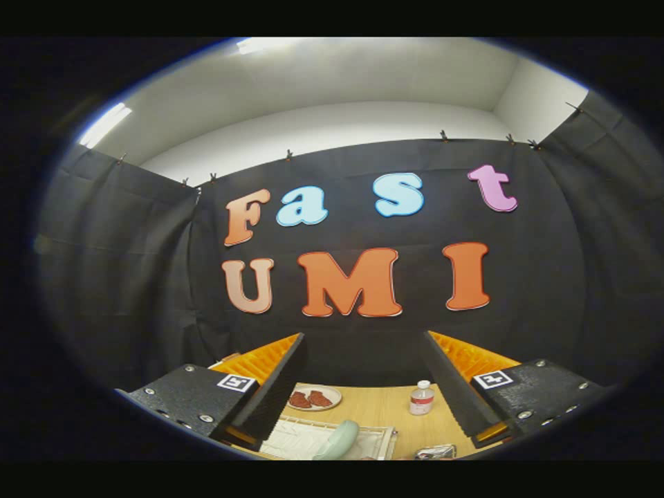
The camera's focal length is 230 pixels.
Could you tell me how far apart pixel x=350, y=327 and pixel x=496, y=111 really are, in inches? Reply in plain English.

Pixel x=496, y=111 lies at a distance from pixel x=350, y=327 of about 90.1 in.

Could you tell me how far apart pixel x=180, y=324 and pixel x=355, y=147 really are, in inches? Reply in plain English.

Pixel x=355, y=147 lies at a distance from pixel x=180, y=324 of about 49.3 in.

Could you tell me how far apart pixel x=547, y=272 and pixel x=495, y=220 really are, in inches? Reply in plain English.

Pixel x=495, y=220 lies at a distance from pixel x=547, y=272 of about 13.1 in.

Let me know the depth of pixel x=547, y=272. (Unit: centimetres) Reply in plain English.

The distance between the lens and pixel x=547, y=272 is 57.3 cm.

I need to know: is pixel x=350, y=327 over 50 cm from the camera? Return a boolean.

true

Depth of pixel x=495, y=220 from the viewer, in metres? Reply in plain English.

The depth of pixel x=495, y=220 is 0.681 m.

